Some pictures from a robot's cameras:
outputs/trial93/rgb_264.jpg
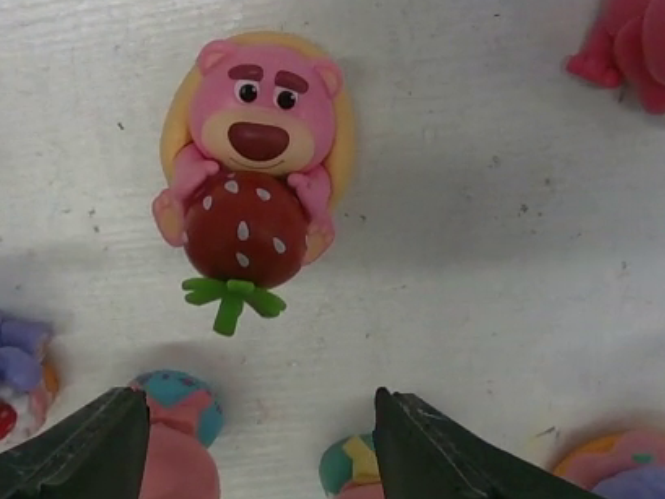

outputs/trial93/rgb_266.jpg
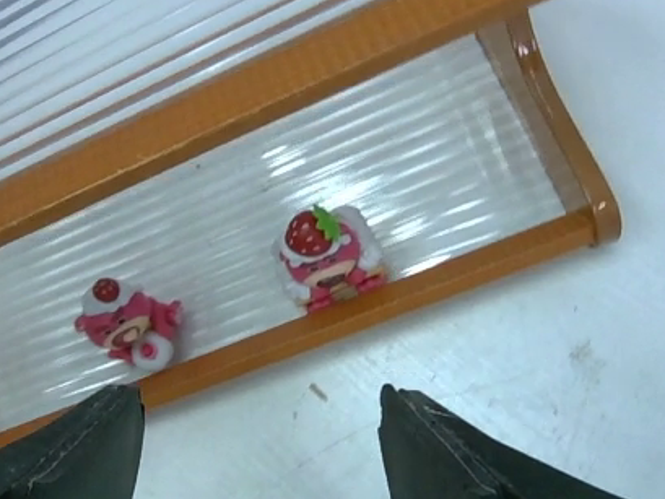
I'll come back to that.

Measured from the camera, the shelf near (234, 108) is twenty-one centimetres away.
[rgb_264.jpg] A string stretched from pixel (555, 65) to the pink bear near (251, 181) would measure ten centimetres.
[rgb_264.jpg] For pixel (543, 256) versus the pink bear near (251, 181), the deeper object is pixel (543, 256).
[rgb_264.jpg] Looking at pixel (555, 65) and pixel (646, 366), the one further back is pixel (646, 366).
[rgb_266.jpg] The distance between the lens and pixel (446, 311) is thirty-three centimetres.
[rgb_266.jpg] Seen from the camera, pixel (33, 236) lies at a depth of forty-one centimetres.
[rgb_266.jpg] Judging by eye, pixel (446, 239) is thirty-four centimetres from the camera.
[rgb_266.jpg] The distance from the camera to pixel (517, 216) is thirty-four centimetres.
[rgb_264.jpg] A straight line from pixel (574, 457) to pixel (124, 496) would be sixteen centimetres long.
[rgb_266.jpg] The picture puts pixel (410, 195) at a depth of thirty-six centimetres.
